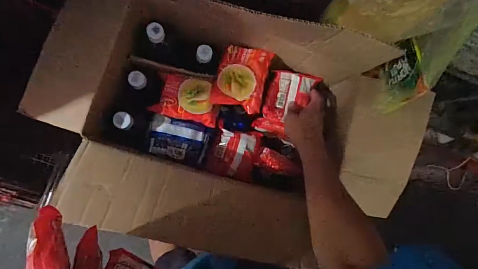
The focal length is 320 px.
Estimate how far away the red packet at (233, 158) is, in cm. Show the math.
Endpoints: (210, 147), (257, 160)
Real size ≈ 9.8 cm
Apparent size = sqrt((257 - 210)^2 + (160 - 147)^2) = 49 px
Distance = focal length * real size / apparent size = 320 * 9.8 / 49 = 64.0 cm
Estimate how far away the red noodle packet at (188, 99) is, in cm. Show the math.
Endpoints: (148, 107), (216, 124)
Real size ≈ 13.5 cm
Apparent size = sqrt((216 - 148)^2 + (124 - 107)^2) = 70 px
Distance = focal length * real size / apparent size = 320 * 13.5 / 70 = 61.7 cm
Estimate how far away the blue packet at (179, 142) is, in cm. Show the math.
Endpoints: (149, 128), (207, 145)
Real size ≈ 11.7 cm
Apparent size = sqrt((207 - 149)^2 + (145 - 128)^2) = 60 px
Distance = focal length * real size / apparent size = 320 * 11.7 / 60 = 62.4 cm
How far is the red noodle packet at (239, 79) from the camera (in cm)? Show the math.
Endpoints: (265, 50), (247, 113)
Real size ≈ 13.0 cm
Apparent size = sqrt((265 - 247)^2 + (113 - 50)^2) = 66 px
Distance = focal length * real size / apparent size = 320 * 13.0 / 66 = 63.0 cm
